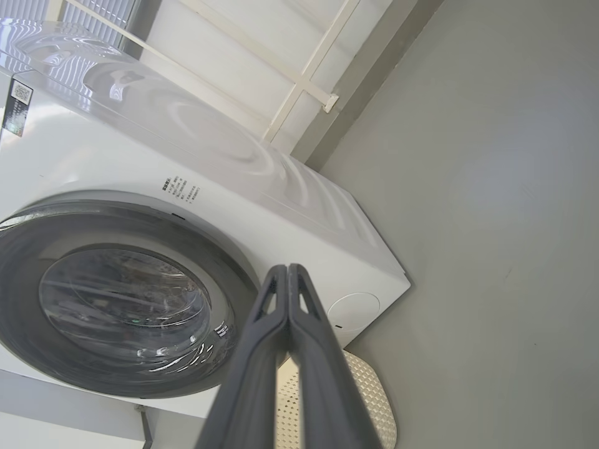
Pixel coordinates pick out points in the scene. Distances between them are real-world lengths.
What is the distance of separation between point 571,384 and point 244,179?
1.557ft

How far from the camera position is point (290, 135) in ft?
4.041

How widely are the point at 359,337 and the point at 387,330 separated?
0.076 m

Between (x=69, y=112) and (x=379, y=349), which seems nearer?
(x=69, y=112)

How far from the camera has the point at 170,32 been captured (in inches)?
38.11

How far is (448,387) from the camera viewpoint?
0.465 metres

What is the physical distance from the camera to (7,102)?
307mm

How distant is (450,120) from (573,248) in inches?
15.86

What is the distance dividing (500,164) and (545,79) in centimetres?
16.4

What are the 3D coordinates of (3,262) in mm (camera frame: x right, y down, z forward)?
(-407, 52, 382)

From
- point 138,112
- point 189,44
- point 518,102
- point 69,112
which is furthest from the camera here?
point 189,44

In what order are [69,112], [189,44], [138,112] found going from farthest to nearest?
1. [189,44]
2. [138,112]
3. [69,112]

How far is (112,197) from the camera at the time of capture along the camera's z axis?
365 millimetres

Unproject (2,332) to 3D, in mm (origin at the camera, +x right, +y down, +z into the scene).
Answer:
(-452, 165, 422)

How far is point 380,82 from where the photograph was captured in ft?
3.528

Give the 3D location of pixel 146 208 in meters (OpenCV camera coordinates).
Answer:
(-0.190, -0.020, 0.368)

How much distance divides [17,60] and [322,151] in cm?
91.9

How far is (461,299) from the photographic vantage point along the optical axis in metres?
0.507

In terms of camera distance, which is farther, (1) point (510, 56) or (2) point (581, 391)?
(1) point (510, 56)

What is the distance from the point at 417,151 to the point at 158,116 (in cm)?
58.5

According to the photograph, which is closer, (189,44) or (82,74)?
(82,74)

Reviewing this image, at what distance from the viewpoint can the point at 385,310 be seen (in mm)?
633

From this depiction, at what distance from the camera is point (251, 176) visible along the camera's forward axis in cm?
49.3
